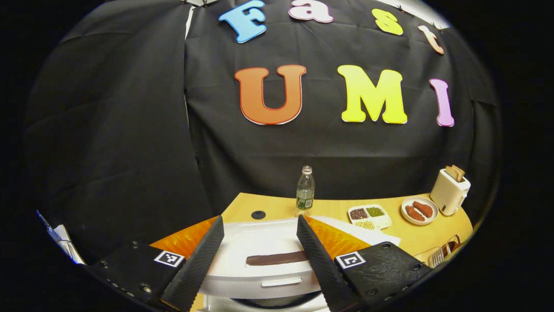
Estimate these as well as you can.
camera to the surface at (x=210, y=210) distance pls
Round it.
81cm

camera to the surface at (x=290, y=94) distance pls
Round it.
62cm

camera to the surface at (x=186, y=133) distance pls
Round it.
66cm

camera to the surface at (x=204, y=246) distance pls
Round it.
9cm

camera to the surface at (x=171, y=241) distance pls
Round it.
8cm

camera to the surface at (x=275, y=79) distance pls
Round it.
61cm

